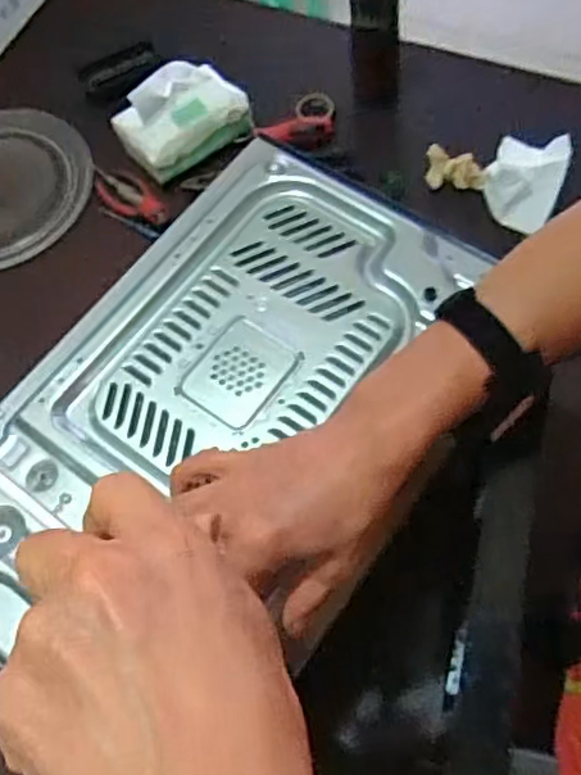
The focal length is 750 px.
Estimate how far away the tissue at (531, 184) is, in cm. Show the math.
Endpoints: (525, 143), (525, 235)
Actual span ≈ 10.8 cm
Span in pixels = 235 − 143 = 92 px
Distance from the camera = focal length × actual span ÷ span in pixels = 750 × 10.8 ÷ 92 = 88.0 cm
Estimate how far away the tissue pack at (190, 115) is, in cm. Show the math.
Endpoints: (130, 157), (240, 88)
Actual span ≈ 15.4 cm
Span in pixels = √((240 − 130)² + (157 − 88)²) = 130 px
Distance from the camera = focal length × actual span ÷ span in pixels = 750 × 15.4 ÷ 130 = 88.8 cm
